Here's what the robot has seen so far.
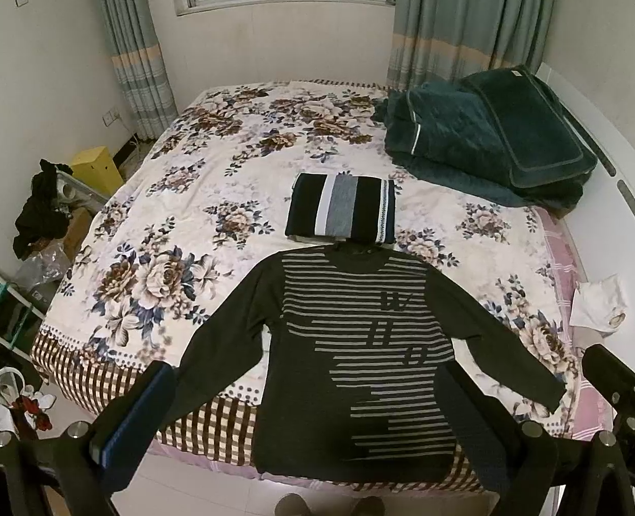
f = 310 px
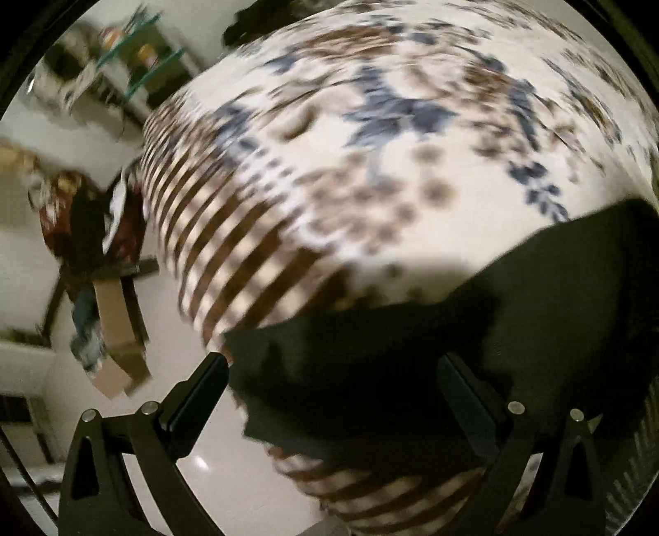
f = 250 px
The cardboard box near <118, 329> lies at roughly 0.69 meters from the camera.
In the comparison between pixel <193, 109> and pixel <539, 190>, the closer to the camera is pixel <539, 190>.
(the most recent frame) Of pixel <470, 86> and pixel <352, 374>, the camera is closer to pixel <352, 374>.
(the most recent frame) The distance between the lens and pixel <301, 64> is 0.25 meters.
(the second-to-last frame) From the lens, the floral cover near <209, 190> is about 1.04 meters away.
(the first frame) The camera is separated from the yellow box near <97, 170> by 1.47 meters.
